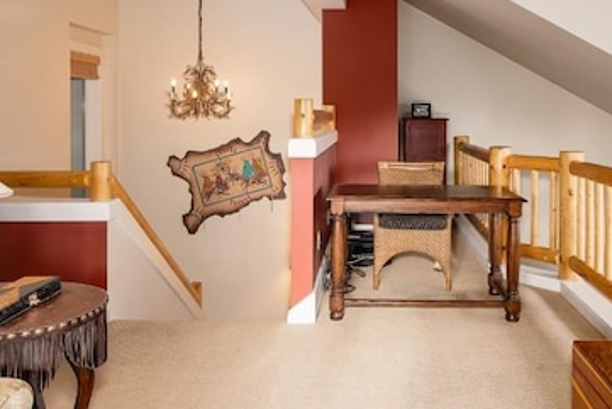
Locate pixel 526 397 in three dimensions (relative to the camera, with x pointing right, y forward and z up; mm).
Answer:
(892, 2301, -776)

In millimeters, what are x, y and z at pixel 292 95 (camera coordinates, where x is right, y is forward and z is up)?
(-132, 5988, 1147)

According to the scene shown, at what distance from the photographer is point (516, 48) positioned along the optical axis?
5440 millimetres

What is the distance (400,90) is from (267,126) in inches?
62.1

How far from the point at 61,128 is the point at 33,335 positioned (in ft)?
12.0

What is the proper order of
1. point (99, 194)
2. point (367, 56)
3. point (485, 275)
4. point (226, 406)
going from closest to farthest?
point (226, 406) < point (99, 194) < point (485, 275) < point (367, 56)

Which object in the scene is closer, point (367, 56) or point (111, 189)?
point (111, 189)

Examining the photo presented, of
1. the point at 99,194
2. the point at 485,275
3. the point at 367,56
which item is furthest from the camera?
the point at 367,56

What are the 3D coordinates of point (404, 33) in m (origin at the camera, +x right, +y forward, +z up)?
(1.13, 6.33, 1.97)

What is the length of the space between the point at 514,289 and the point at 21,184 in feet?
9.11

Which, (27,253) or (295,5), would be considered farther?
(295,5)

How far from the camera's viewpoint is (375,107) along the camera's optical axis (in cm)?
566

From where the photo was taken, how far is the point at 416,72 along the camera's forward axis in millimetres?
6332

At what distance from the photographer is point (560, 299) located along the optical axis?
11.2 ft

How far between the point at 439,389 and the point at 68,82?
4.15m

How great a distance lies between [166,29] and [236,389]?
454 centimetres

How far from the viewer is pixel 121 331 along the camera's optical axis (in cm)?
326

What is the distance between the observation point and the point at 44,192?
4.91 metres

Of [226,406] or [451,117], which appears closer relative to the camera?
[226,406]

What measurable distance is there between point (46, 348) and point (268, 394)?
0.98 m

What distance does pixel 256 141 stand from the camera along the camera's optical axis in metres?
6.13

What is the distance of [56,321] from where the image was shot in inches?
71.1

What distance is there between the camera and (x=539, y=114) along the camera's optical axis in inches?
243
